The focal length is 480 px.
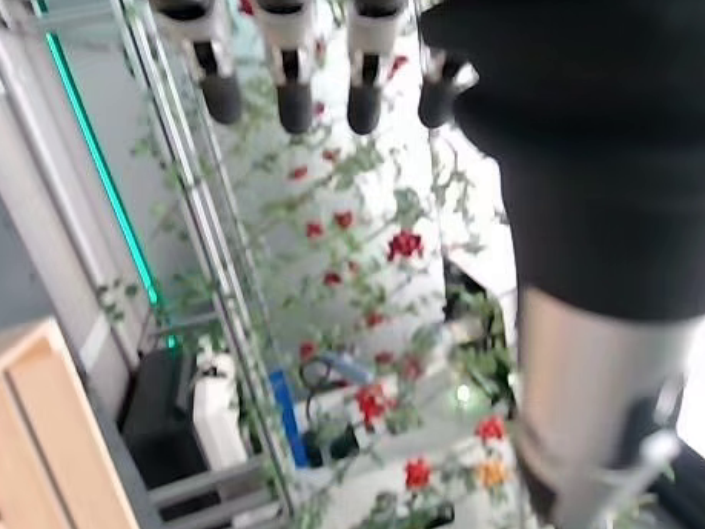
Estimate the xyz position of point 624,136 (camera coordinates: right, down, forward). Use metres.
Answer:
(0.035, -0.017, 0.063)

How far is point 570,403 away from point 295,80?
11.9 cm

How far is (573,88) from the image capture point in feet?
0.208

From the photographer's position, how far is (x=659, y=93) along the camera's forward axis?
5.9 centimetres

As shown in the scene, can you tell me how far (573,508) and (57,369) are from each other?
1.430ft

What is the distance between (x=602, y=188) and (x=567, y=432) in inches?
2.24

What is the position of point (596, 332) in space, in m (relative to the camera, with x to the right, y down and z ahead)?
(0.042, 0.012, 0.083)

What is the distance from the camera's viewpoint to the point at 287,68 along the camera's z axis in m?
0.145

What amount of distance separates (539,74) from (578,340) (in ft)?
0.154

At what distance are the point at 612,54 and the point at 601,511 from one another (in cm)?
10.2

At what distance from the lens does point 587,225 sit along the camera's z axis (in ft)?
0.238

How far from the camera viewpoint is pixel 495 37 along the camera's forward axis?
6.7 centimetres

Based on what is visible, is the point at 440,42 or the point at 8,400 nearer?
the point at 440,42

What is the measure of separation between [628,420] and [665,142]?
2.22 inches

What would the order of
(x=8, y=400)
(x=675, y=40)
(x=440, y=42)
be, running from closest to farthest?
(x=675, y=40) → (x=440, y=42) → (x=8, y=400)

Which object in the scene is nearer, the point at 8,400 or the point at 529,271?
the point at 529,271

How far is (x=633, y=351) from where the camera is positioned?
8.2 cm

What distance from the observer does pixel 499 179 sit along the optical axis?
8.3 centimetres

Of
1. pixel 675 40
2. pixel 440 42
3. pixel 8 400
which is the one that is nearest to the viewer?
pixel 675 40

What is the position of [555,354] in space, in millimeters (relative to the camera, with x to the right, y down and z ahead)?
(38, 17, 91)

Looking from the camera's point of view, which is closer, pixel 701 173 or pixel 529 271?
pixel 701 173

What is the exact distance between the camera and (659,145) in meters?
0.061

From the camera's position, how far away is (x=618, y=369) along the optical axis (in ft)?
0.279
